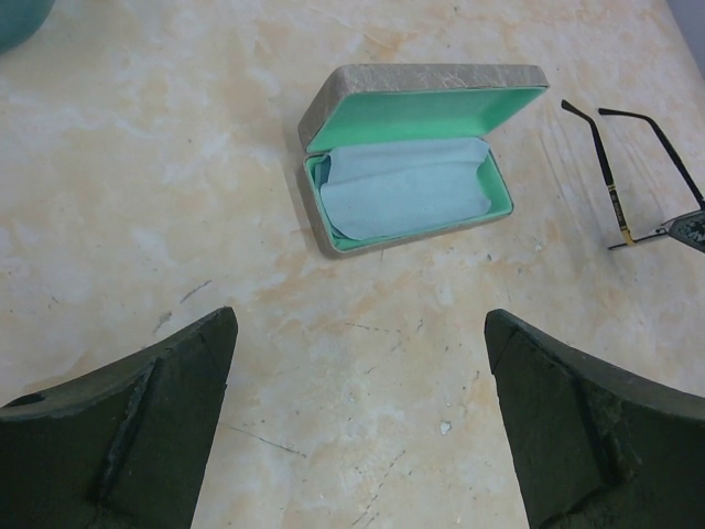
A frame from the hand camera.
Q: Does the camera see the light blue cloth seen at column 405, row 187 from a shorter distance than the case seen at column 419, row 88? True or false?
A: false
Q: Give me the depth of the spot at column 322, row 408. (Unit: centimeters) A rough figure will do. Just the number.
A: 24
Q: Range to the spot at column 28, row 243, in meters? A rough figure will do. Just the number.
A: 0.20
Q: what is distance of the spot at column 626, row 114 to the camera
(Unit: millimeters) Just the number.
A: 475
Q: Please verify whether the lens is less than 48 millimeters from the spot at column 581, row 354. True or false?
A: false
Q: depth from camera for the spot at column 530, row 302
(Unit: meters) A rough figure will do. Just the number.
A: 0.33
